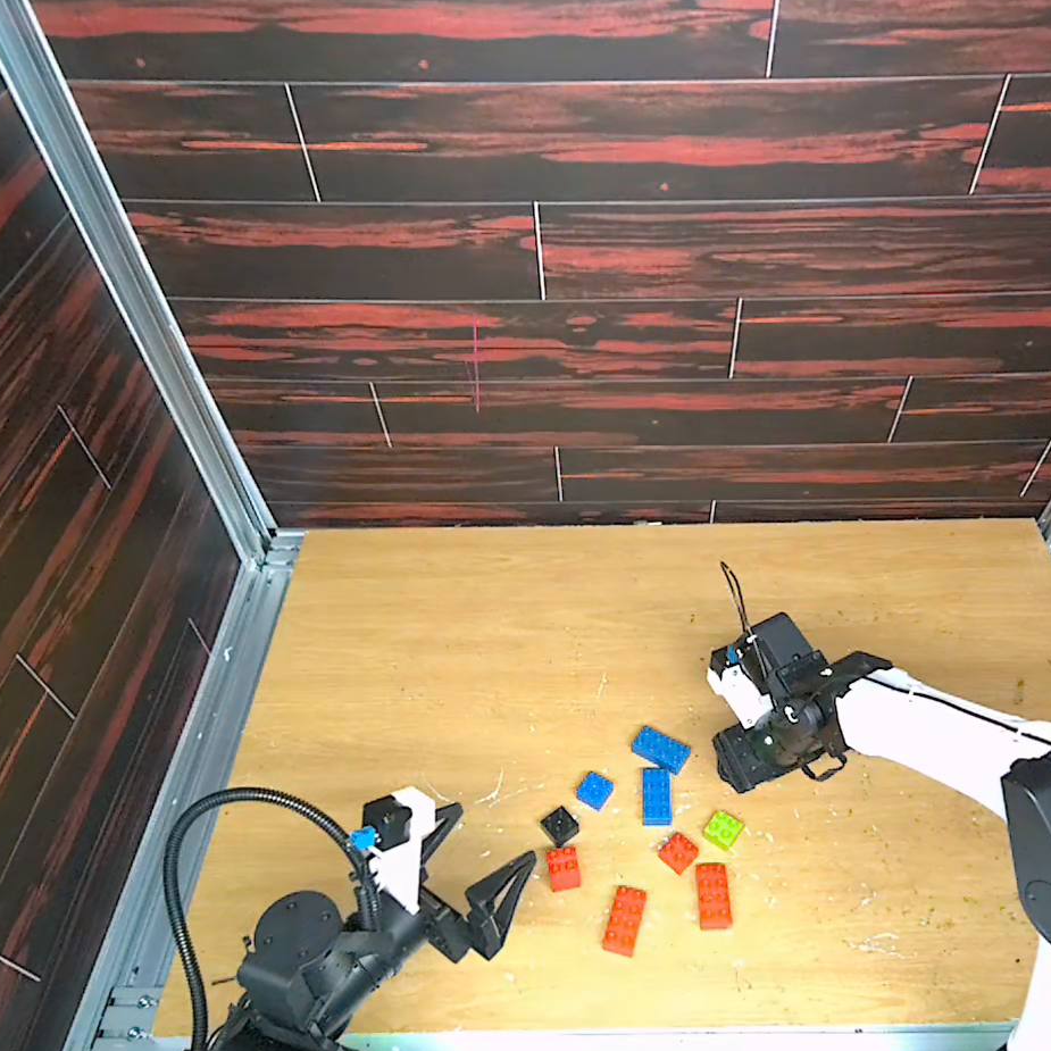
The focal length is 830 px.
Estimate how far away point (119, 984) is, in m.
0.867
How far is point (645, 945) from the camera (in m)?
0.861
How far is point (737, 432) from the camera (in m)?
1.114
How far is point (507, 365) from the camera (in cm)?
101.9
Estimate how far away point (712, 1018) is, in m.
0.820
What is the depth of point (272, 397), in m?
1.060
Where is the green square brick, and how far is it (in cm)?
(722, 828), 92.4 cm
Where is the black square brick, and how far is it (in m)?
(559, 824), 0.924 m
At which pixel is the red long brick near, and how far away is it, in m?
(619, 935), 0.850 m
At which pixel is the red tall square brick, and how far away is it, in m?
(566, 865), 0.879 m
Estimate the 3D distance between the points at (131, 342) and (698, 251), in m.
0.658
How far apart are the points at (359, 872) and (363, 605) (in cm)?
59.3
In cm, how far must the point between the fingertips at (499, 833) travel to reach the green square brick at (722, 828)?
29.1
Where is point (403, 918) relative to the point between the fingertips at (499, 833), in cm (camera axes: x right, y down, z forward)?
-6.3, 4.5, -8.5
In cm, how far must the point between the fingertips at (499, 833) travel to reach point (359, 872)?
14.2
